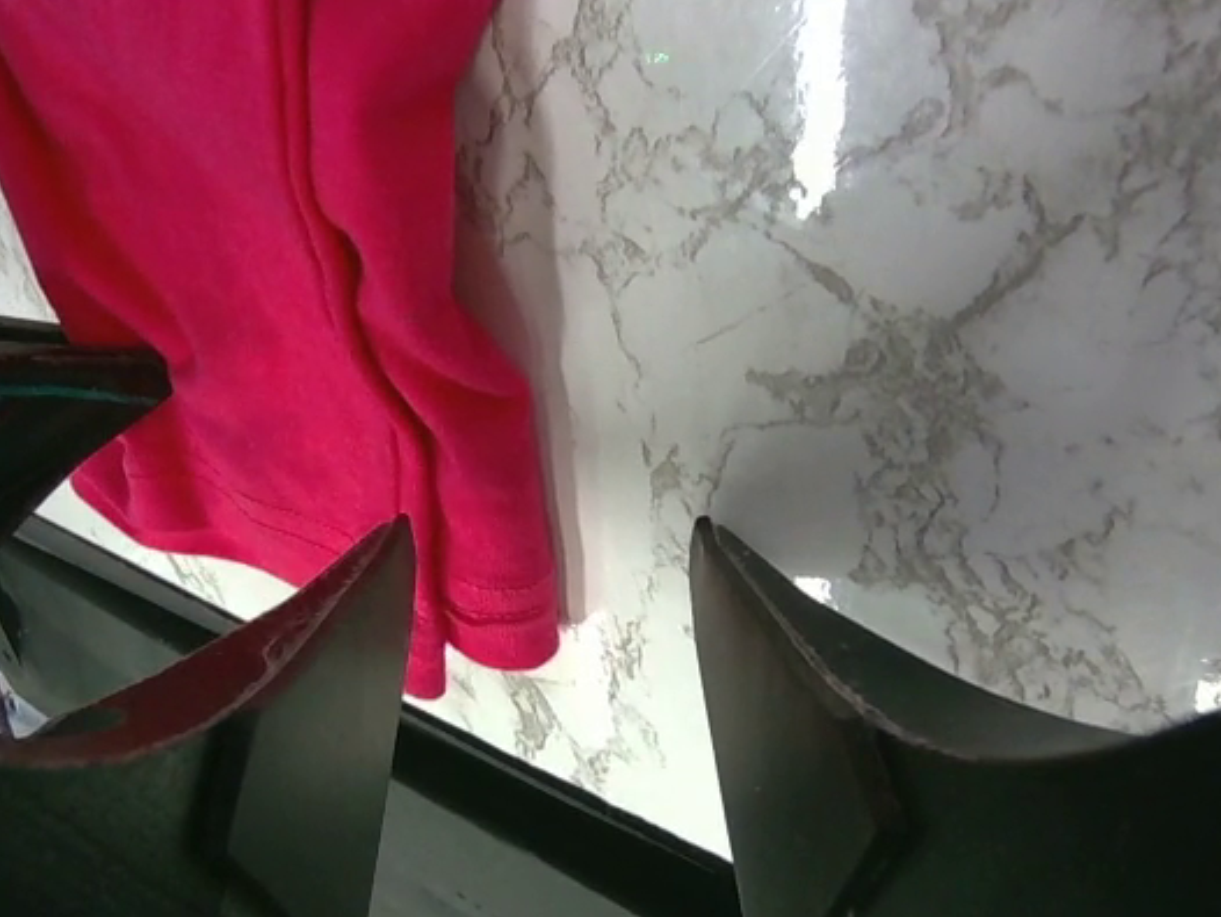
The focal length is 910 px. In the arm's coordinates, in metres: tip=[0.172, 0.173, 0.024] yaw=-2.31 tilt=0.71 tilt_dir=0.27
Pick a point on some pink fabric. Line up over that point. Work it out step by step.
Pink fabric: at (207, 54)
Spot straight below the gripper: (608, 496)
Error right in the image ~ -0.063 m
Error up in the image ~ 0.072 m
Image right, in the arm's axes = (cos(yaw), sin(yaw)) = (cos(-2.31), sin(-2.31)) = (-0.674, -0.739)
Image up, in the arm's axes = (-sin(yaw), cos(yaw)) = (0.739, -0.674)
Move = error right * image right + error up * image up = -0.063 * (-0.674, -0.739) + 0.072 * (0.739, -0.674) = (0.096, -0.002) m
Goal = tip + move = (0.172, 0.173) + (0.096, -0.002) = (0.268, 0.171) m
Length of the move = sqrt(0.096**2 + (-0.002)**2) = 0.096 m
Lined up to begin with (within 0.02 m)? 0.096 >= 0.02, so no
